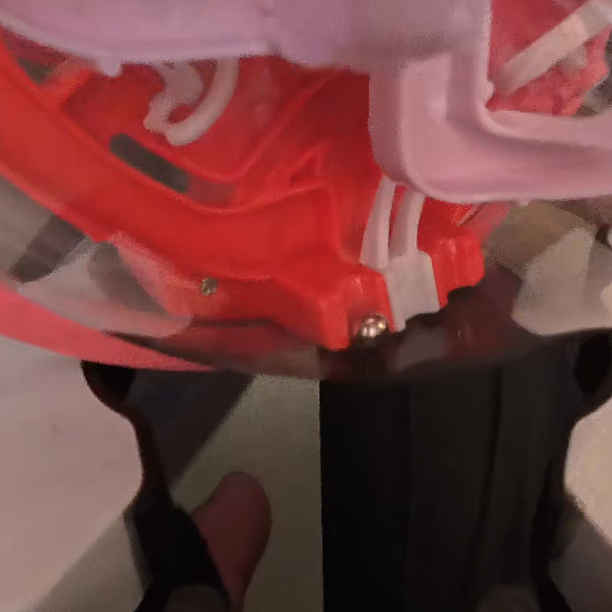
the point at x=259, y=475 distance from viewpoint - 16.8 cm
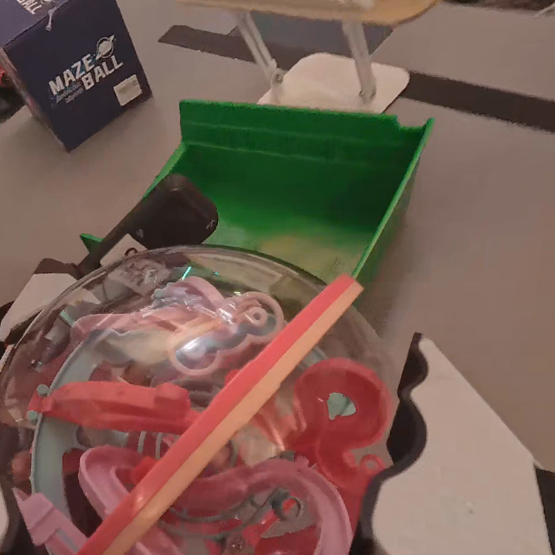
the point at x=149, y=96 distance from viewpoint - 78.4 cm
